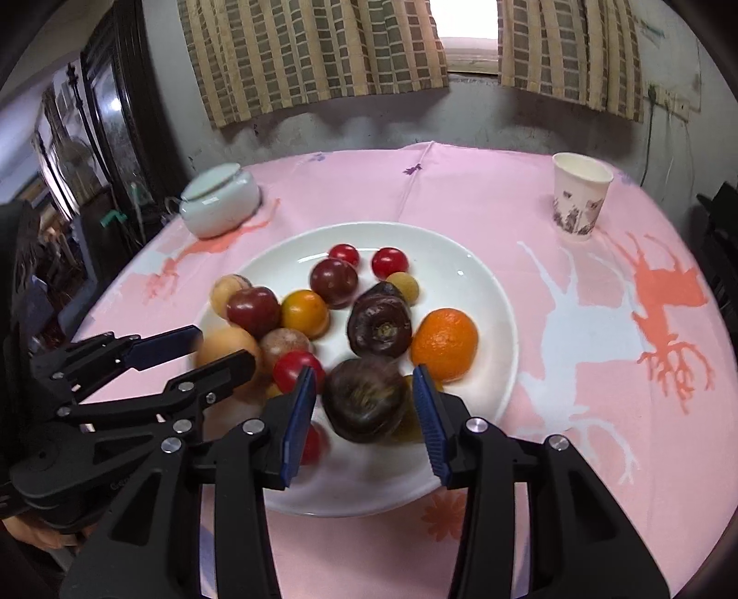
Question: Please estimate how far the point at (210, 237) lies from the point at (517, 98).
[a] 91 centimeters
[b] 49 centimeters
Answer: [a]

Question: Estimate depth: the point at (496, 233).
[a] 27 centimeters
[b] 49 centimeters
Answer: [a]

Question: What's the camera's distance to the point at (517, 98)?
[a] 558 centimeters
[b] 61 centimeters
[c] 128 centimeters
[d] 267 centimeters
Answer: [b]

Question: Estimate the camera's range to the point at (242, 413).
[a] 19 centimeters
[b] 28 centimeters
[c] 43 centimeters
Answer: [a]

